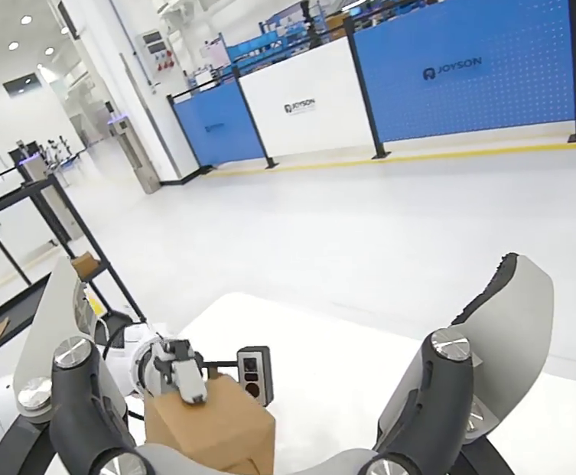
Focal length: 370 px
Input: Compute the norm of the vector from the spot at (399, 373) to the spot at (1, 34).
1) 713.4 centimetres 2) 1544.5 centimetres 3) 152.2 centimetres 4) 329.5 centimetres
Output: 1) 713.4 centimetres
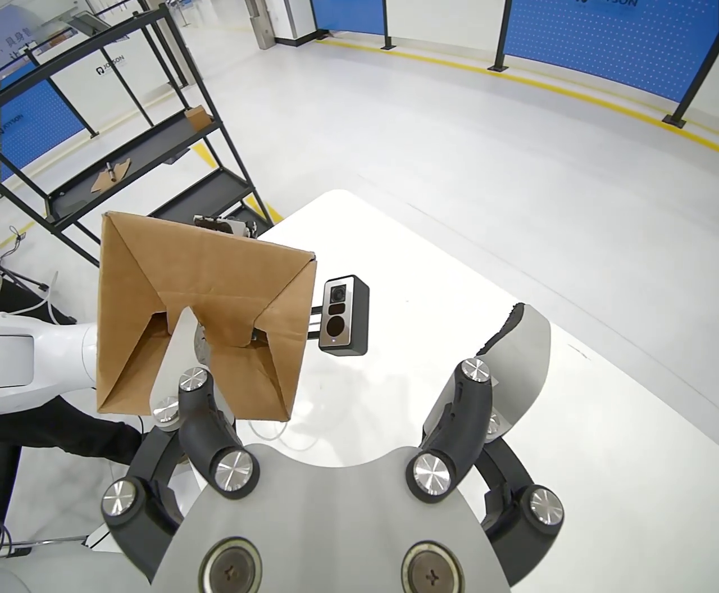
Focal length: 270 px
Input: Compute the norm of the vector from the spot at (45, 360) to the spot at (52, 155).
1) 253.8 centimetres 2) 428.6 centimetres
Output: 2) 428.6 centimetres
